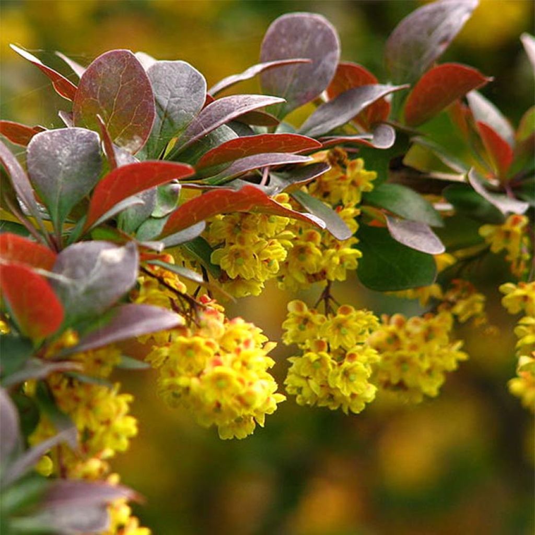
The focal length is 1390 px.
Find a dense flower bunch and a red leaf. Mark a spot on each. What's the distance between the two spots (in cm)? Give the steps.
Dense flower bunch: at (212, 363), depth ≈ 27.8 cm
Red leaf: at (228, 205), depth ≈ 29.1 cm
Offset across the image ≈ 3.2 cm
Depth offset = 29.1 - 27.8 = 1.3 cm
Distance = sqrt(offset across the image^2 + depth offset^2) = sqrt(3.2^2 + 1.3^2) = 3.5 cm
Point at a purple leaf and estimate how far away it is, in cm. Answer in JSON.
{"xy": [129, 326], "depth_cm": 25.9}
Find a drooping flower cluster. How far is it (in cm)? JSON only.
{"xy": [319, 243], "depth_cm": 33.4}
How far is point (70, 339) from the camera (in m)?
0.26
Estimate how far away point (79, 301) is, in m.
0.26
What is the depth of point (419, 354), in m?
0.37
